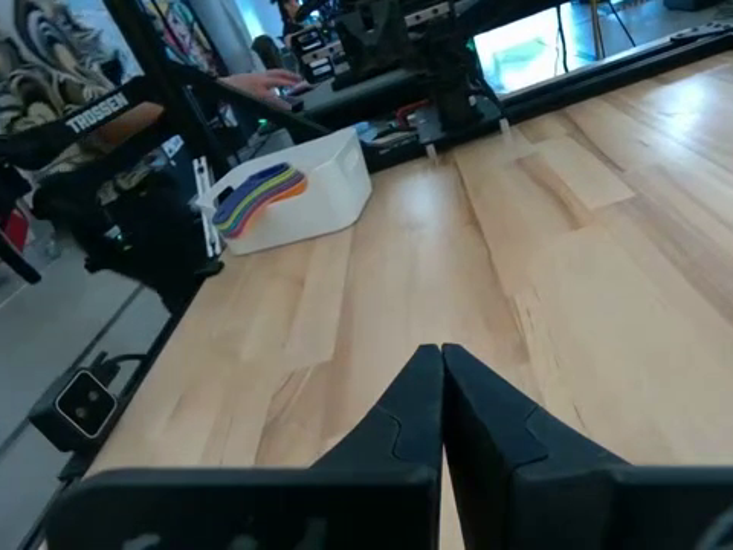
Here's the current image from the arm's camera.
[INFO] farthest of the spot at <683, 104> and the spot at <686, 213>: The spot at <683, 104>
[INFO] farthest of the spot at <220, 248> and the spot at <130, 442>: The spot at <220, 248>
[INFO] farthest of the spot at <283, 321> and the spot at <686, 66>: The spot at <686, 66>
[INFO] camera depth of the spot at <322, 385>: 36 cm
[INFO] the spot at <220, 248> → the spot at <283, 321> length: 25 cm
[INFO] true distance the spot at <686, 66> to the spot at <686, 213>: 38 cm
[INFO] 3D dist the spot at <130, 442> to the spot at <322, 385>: 16 cm
